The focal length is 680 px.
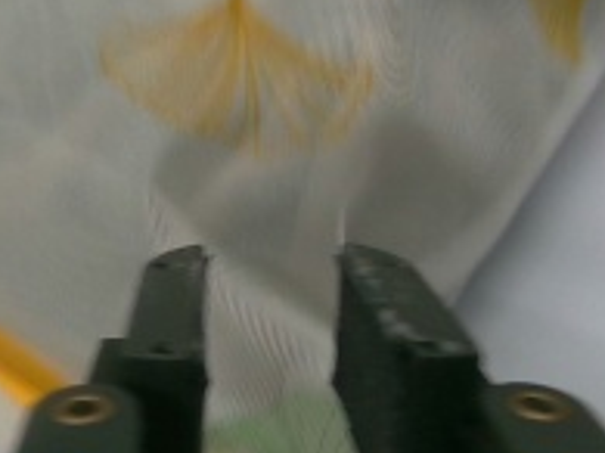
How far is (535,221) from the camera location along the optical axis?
20.6 cm

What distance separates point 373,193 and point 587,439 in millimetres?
112

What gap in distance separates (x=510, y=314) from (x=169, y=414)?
0.137m

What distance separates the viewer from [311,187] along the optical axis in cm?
17.5

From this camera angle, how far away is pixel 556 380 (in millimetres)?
177

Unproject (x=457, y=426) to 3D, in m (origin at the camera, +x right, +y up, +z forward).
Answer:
(0.017, -0.023, 0.076)

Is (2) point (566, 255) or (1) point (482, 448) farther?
(2) point (566, 255)

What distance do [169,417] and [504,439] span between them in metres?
0.036

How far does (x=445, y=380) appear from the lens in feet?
0.245

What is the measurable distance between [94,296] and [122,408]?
0.363ft

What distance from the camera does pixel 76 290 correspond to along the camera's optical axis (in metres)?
0.172

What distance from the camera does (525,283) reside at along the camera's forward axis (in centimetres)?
19.6

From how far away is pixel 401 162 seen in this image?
177 millimetres

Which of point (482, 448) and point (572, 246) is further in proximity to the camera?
point (572, 246)

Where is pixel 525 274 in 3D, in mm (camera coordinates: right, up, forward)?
(63, -14, 198)

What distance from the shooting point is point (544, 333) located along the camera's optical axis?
0.611 ft

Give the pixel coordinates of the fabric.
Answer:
[277, 376]
